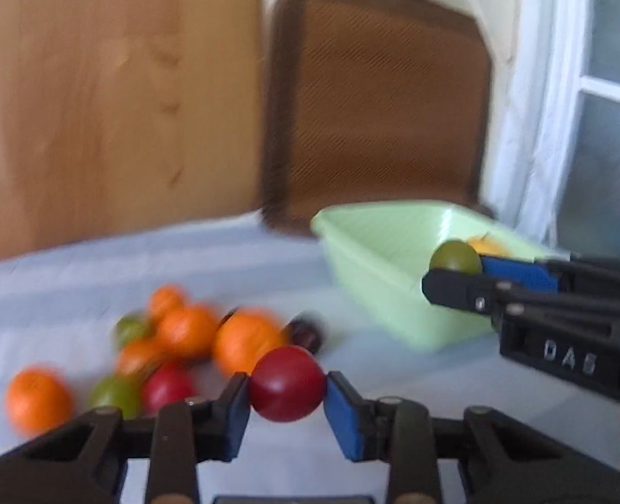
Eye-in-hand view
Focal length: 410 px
Of the pair the red fruit at [286, 383] and the spot at pixel [240, 303], the one farther out is the spot at pixel [240, 303].
The distance between the lens and the single orange fruit at [37, 401] is 0.160 m.
The spot at pixel [143, 24] has a depth from the camera of 0.354 m.
Behind the spot at pixel [5, 207], at a greater camera distance, sits the spot at pixel [595, 145], by 0.152 m.
